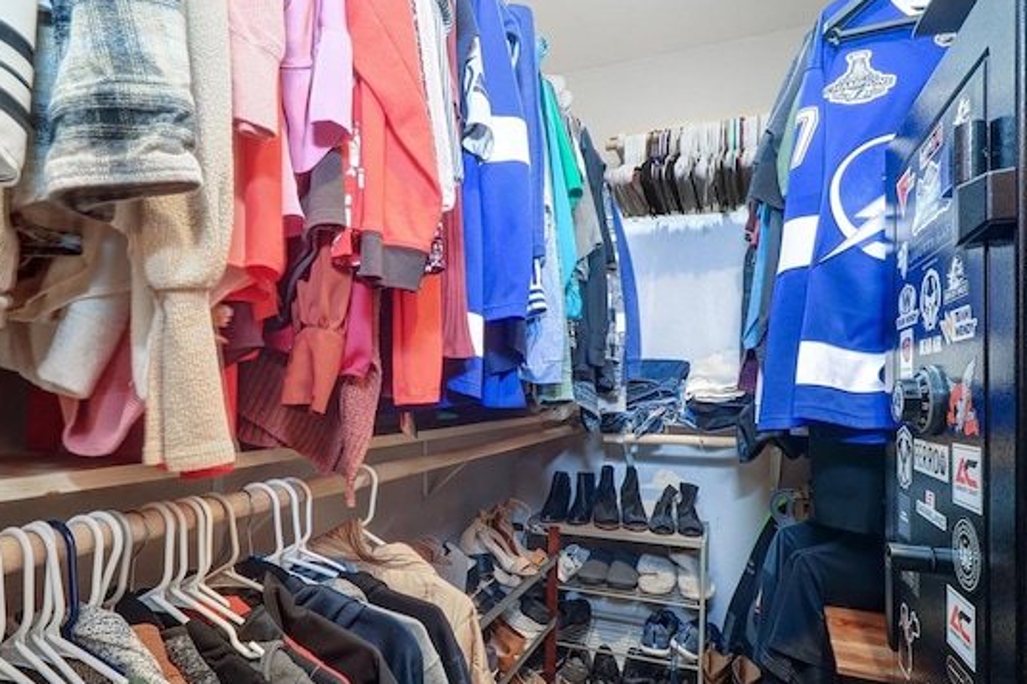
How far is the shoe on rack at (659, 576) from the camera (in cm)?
195.0
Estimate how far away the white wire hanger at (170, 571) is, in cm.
61.5
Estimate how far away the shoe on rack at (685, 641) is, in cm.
192.6
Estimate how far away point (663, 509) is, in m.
1.963
